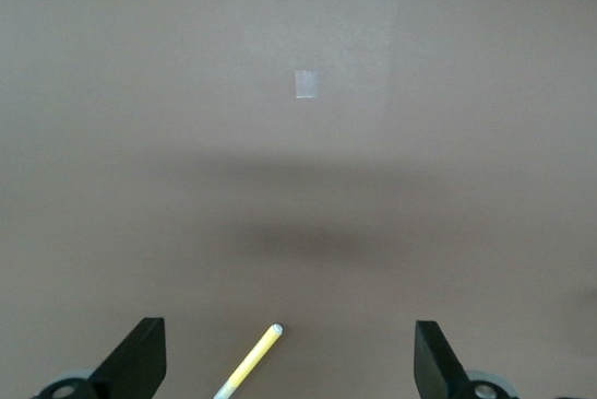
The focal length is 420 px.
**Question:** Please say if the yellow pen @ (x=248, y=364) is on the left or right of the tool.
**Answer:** left

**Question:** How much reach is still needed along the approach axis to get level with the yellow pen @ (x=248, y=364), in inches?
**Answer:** 13.2 in

